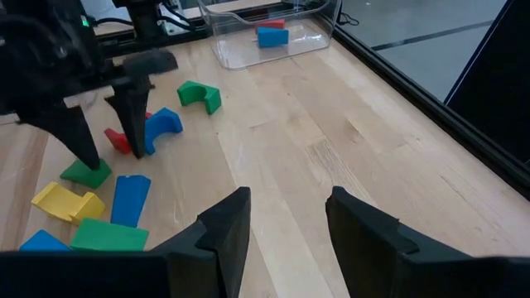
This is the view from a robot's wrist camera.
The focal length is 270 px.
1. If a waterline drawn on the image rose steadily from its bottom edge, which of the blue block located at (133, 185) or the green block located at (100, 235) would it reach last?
the blue block
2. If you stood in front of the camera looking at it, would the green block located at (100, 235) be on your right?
yes
